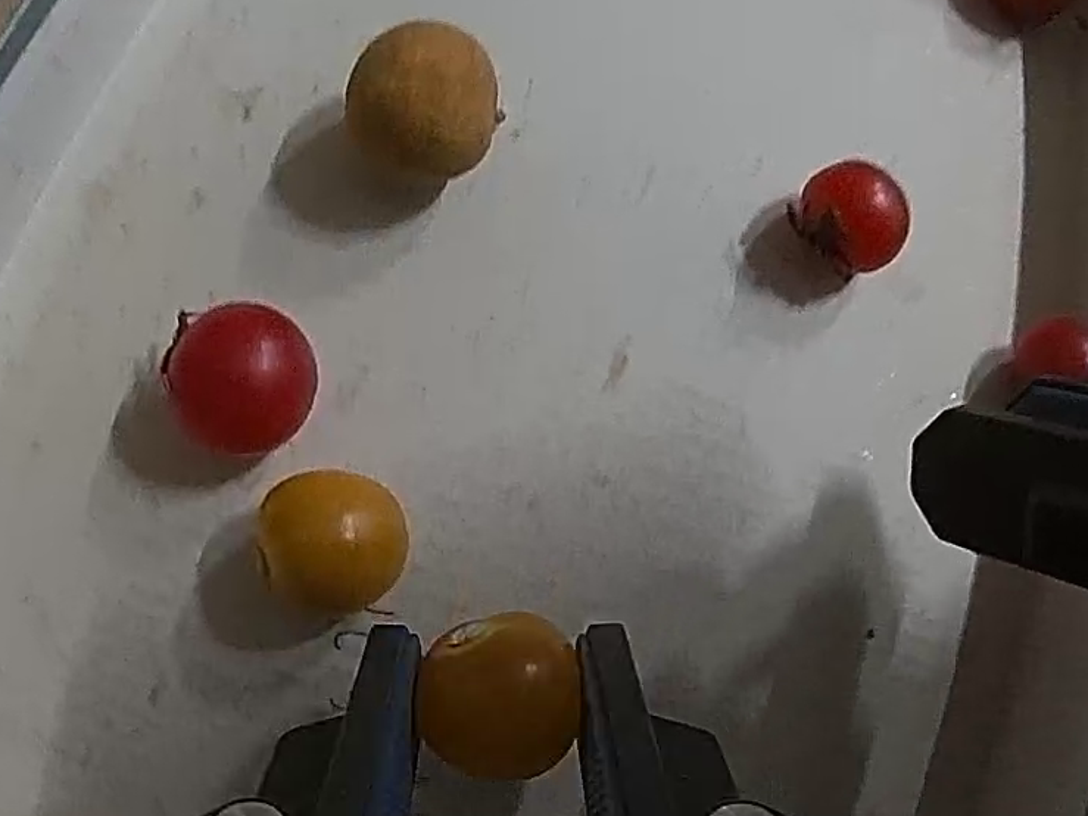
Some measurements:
**Question:** Given the yellow-orange tomato at column 499, row 695, is the yellow tomato at column 333, row 541 left or right of it in the image?
**Answer:** left

**Question:** Is the yellow tomato at column 333, row 541 too broad to fit between fingers with a 4.9 centimetres opening?
**Answer:** no

**Question:** Which way does the yellow-orange tomato at column 499, row 695 have to go in the picture to reach the tan round fruit at column 421, row 99? Up or down?
**Answer:** up

**Question:** Looking from the yellow tomato at column 333, row 541 in the image, is the yellow-orange tomato at column 499, row 695 up or down?
**Answer:** down

